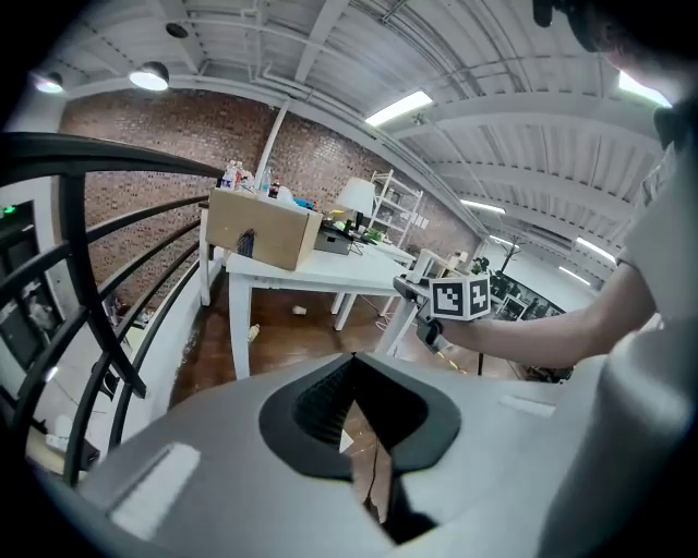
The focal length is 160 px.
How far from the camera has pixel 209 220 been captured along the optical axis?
317 mm

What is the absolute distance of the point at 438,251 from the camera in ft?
18.06

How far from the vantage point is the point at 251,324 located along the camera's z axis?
1083 mm

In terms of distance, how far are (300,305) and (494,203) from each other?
18.119ft

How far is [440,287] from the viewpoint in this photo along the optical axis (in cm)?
24.5

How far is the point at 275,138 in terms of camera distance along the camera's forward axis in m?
2.26

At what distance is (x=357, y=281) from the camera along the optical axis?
1.617 ft

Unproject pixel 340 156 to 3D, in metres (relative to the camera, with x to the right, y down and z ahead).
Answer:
(-0.175, -2.353, 2.873)

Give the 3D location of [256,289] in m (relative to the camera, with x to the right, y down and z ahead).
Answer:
(-0.896, 0.147, 1.468)

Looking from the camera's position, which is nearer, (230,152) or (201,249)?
(201,249)

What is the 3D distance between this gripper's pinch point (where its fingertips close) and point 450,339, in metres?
0.25

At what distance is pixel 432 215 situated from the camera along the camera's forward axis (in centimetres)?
459.8

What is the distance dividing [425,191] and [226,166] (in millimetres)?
4702

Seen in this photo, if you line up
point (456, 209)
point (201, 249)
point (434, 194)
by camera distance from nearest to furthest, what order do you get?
point (201, 249) → point (434, 194) → point (456, 209)

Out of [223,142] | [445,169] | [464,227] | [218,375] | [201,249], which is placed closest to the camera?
[218,375]

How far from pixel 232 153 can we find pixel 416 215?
4497mm

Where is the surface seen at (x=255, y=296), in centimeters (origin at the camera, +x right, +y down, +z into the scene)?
(-85.0, 20.7, 136.9)

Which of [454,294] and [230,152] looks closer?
[454,294]

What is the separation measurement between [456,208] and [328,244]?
235.79 inches

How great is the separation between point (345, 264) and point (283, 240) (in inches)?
10.70

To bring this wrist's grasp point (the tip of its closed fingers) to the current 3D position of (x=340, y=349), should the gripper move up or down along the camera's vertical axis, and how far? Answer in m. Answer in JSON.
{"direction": "down", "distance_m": 0.529}

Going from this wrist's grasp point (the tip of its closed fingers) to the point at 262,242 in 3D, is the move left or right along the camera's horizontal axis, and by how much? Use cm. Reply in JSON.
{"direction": "left", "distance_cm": 20.6}

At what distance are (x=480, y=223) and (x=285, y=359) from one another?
6.75 metres

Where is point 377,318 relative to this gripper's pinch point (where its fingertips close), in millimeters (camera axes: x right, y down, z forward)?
(310, 449, 1690)

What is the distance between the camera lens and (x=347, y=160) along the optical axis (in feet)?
9.73

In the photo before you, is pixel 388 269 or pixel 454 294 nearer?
pixel 454 294

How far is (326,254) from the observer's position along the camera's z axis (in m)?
0.60
